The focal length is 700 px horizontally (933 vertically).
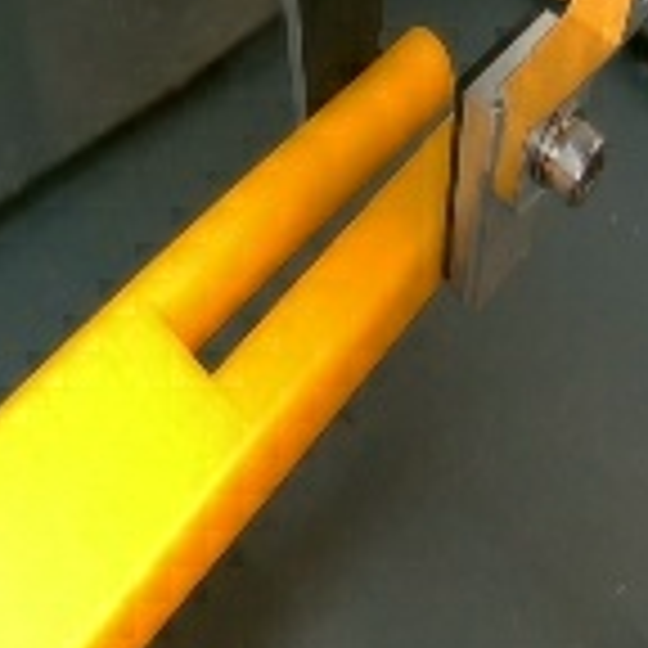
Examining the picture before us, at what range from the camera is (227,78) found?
0.831ft

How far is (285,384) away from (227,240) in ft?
0.089

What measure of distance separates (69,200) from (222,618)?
4.61 inches

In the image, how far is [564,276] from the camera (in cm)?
21.0

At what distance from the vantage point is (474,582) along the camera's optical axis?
17.0 cm

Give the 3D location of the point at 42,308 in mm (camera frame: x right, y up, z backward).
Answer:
(-82, 4, -211)

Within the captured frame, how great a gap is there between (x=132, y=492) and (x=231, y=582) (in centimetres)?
6.6

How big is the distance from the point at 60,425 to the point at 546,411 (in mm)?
127

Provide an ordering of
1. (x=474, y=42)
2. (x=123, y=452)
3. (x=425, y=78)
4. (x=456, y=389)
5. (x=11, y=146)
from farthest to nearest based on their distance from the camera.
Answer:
(x=474, y=42), (x=11, y=146), (x=456, y=389), (x=425, y=78), (x=123, y=452)

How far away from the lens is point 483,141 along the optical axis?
0.375 ft

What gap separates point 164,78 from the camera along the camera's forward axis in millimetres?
239

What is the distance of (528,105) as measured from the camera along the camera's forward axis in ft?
0.374

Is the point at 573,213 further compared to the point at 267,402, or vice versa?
the point at 573,213

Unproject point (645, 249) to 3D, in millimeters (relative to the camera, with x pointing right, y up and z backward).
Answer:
(102, 18, -214)

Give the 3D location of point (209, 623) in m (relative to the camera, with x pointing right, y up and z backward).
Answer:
(-0.027, -0.053, -0.169)

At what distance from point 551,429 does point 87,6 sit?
172 millimetres

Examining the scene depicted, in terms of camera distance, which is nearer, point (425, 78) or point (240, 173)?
point (425, 78)

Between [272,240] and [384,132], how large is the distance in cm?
3.3

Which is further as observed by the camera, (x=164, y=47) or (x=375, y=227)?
(x=164, y=47)

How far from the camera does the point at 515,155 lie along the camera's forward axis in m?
0.118

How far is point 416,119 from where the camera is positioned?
6.26 inches

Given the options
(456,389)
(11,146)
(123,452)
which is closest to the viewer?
(123,452)

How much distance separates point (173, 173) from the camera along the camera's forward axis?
0.234m
